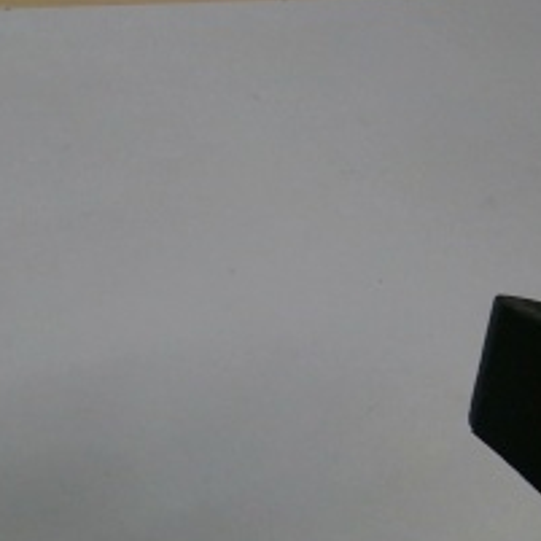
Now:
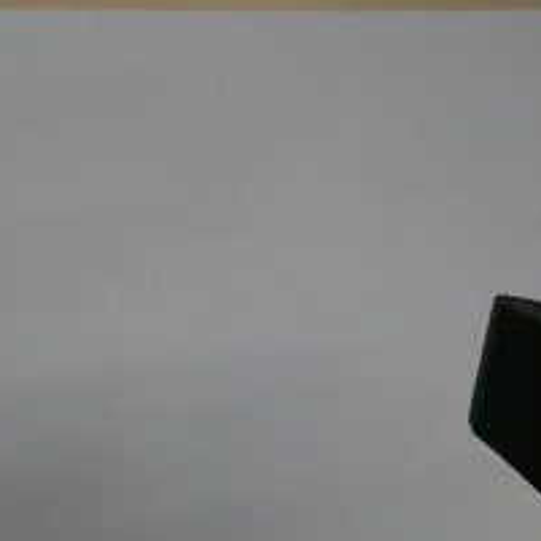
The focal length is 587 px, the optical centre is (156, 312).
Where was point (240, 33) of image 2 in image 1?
[179, 24]
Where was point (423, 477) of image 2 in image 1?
[363, 461]
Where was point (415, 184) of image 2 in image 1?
[356, 167]
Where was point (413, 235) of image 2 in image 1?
[353, 218]
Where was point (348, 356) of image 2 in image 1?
[287, 344]
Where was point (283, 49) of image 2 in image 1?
[223, 38]
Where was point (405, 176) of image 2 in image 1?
[345, 159]
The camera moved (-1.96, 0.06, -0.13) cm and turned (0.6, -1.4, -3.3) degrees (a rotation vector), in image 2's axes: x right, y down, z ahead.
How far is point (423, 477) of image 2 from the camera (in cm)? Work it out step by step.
Match in image 1: (363, 461)
Lens distortion: small
Without the rotation = (363, 461) rotated by (-0.6, 1.4, 3.3) degrees = (371, 481)
Shift in x = 371 - 423 = -52 px
Pixels from centre = 371 - 156 = 215 px
Depth = (focal length * move right - pixels from centre * move ahead) / shift = (587 * (-1.96) - 215 * (-0.13)) / (-52) = (-1150.52 - (-27.95)) / (-52) = -1122.57 / (-52) = 21.6 cm
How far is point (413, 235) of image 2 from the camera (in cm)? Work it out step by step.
Match in image 1: (353, 218)
Lens distortion: small
Without the rotation = (353, 218) rotated by (-0.6, 1.4, 3.3) degrees = (374, 235)
Shift in x = 374 - 413 = -39 px
Pixels from centre = 374 - 156 = 218 px
Depth = (focal length * move right - pixels from centre * move ahead) / shift = (587 * (-1.96) - 218 * (-0.13)) / (-39) = (-1150.52 - (-28.34)) / (-39) = -1122.18 / (-39) = 28.8 cm
